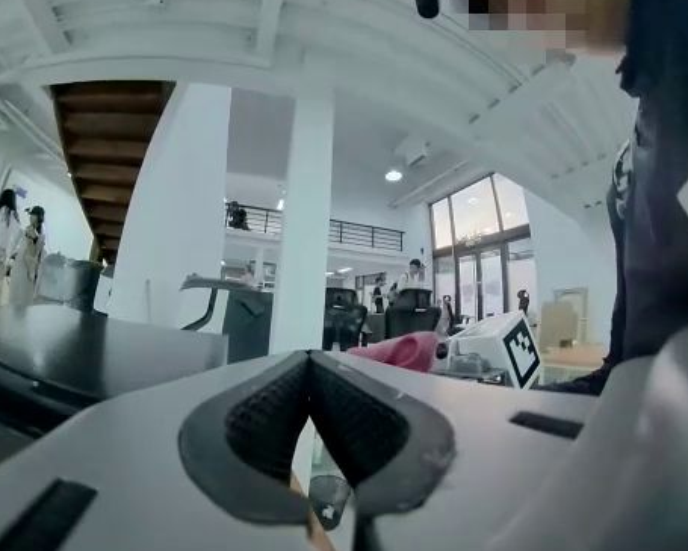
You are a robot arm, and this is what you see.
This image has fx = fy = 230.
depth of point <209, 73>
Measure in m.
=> Approximately 0.997 m.
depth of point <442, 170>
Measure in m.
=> Approximately 6.297 m.
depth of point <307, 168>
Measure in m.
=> Approximately 1.087 m.
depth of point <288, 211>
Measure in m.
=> Approximately 1.032 m.
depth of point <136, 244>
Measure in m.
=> Approximately 0.940 m.
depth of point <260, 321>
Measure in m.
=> Approximately 1.375 m.
